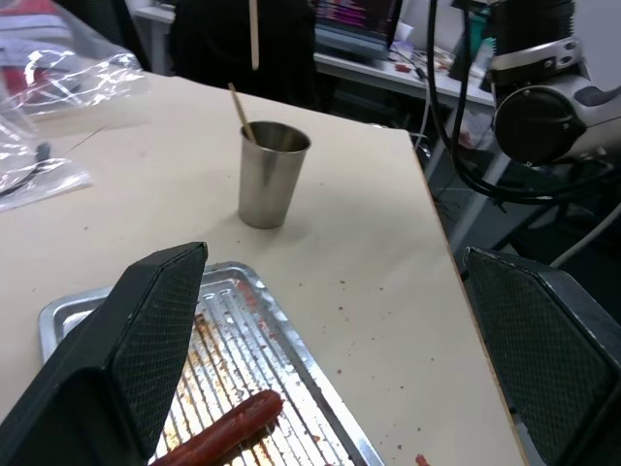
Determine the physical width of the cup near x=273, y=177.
5.2 cm.
